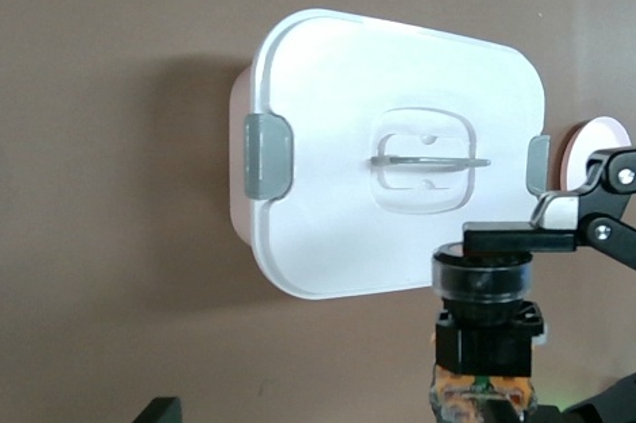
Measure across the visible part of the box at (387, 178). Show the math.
Real span ≈ 23.7 cm
Edge pixels: (387, 22), (387, 291)
Span in pixels = 291 - 22 = 269 px
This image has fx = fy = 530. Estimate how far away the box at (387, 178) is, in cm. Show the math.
Depth = focal length · real span / span in pixels = 530 · 23.7 / 269 = 46.7 cm
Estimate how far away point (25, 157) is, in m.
0.446
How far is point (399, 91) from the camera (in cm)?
46.1
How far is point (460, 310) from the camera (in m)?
0.148
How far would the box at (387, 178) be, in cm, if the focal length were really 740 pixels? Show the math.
Depth = focal length · real span / span in pixels = 740 · 23.7 / 269 = 65.2 cm
